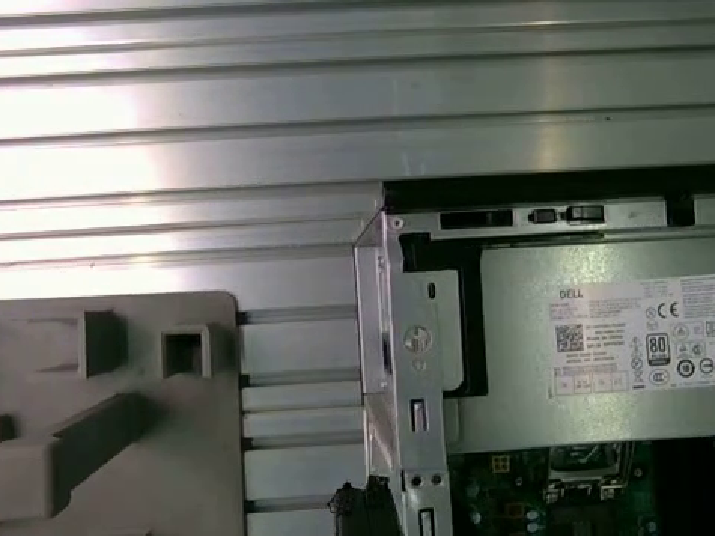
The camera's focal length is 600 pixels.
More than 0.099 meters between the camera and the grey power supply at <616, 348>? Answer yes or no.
yes
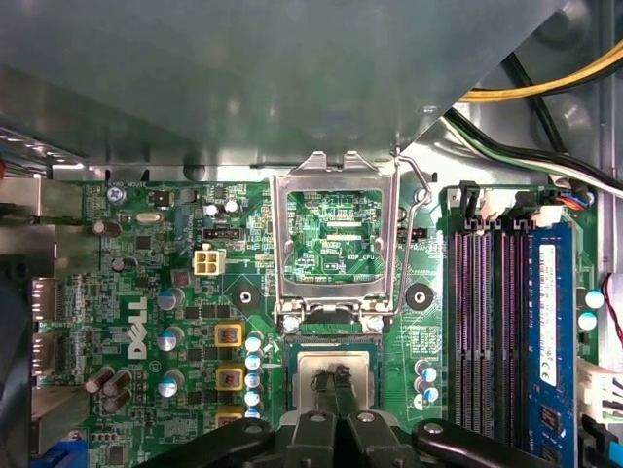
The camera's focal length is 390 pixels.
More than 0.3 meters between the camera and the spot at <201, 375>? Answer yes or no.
no
